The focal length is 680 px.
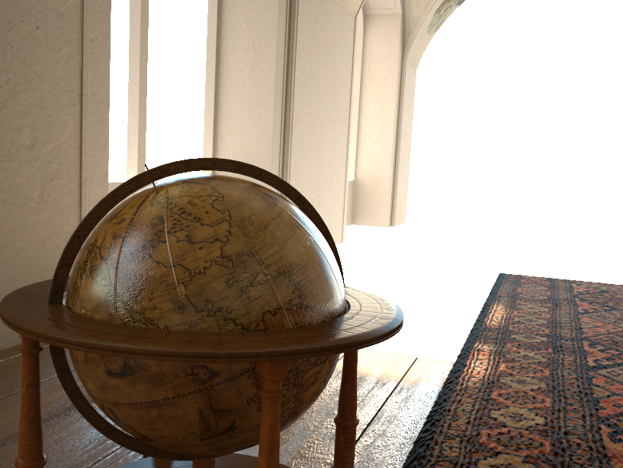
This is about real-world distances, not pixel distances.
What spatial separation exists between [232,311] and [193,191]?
0.41m

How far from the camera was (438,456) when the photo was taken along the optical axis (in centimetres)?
336

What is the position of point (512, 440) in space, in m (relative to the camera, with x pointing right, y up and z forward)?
(1.09, -1.11, 3.65)

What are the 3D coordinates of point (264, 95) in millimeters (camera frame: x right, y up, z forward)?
(-670, 1959, 9599)

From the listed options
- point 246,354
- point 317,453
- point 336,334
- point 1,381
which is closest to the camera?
point 246,354

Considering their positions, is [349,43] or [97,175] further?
[349,43]

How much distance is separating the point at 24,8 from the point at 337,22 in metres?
7.56

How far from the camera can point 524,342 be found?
5852 mm

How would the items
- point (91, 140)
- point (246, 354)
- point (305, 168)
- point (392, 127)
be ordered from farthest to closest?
point (392, 127) → point (305, 168) → point (91, 140) → point (246, 354)

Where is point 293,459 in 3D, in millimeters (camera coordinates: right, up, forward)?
(-86, -1108, 3288)

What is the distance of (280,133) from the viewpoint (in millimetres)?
9866

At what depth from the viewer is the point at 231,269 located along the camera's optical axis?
6.01ft

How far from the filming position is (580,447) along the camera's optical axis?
360cm

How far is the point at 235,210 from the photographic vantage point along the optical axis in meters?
1.95

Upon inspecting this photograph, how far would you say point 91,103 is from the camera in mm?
5739

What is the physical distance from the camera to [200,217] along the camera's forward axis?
1.90 m

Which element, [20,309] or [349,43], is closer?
[20,309]

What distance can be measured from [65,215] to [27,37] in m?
1.38

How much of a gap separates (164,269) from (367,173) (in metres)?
15.6

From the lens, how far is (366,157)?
56.6ft

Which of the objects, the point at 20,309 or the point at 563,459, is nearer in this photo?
the point at 20,309

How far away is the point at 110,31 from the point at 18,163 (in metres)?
1.67

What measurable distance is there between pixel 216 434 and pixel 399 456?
174cm
